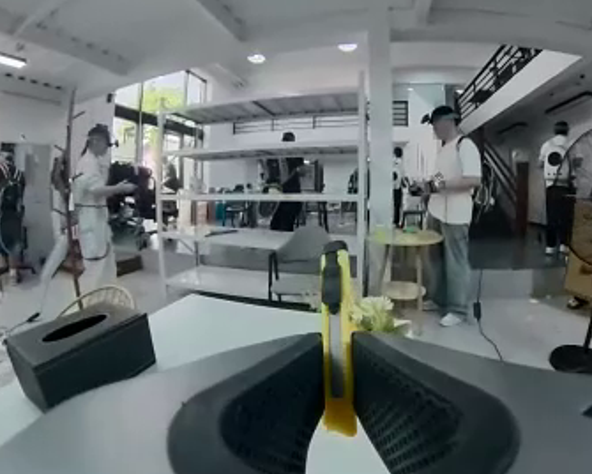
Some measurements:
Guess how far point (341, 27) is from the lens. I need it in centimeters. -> about 217.9 centimeters
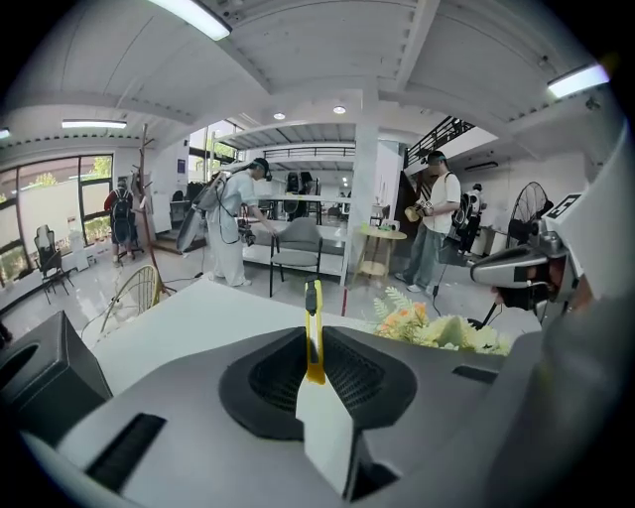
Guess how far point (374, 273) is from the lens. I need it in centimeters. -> about 164.6 centimeters
